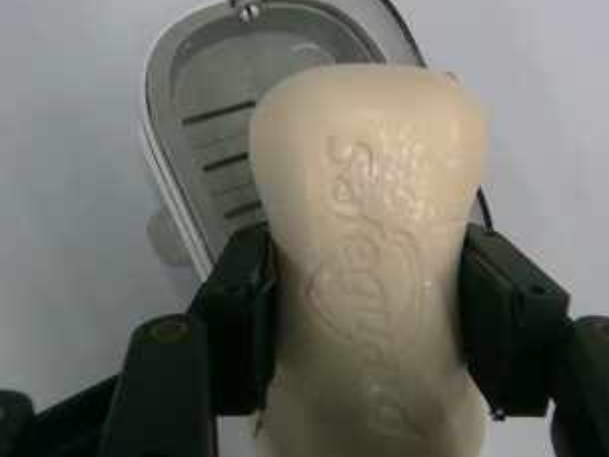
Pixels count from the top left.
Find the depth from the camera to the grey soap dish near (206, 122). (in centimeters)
13.6 centimeters.
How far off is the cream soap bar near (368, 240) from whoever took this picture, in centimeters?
7.2 centimeters.
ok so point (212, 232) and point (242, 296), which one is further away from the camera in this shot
Point (212, 232).
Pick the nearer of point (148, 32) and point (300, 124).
Point (300, 124).
